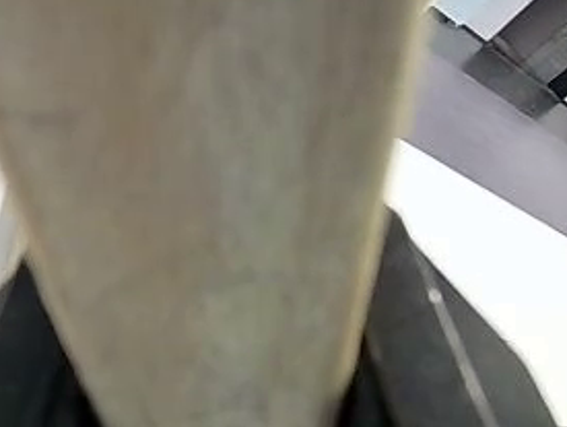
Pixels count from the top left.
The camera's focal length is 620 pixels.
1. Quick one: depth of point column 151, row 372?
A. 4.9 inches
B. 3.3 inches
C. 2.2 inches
C. 2.2 inches
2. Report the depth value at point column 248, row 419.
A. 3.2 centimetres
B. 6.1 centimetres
B. 6.1 centimetres
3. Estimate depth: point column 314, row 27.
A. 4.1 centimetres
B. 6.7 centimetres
A. 4.1 centimetres
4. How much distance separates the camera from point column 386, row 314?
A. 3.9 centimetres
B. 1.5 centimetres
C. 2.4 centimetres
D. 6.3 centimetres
D. 6.3 centimetres
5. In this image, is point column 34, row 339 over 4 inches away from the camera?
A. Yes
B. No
B. No
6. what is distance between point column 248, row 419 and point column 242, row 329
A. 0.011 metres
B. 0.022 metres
A. 0.011 metres
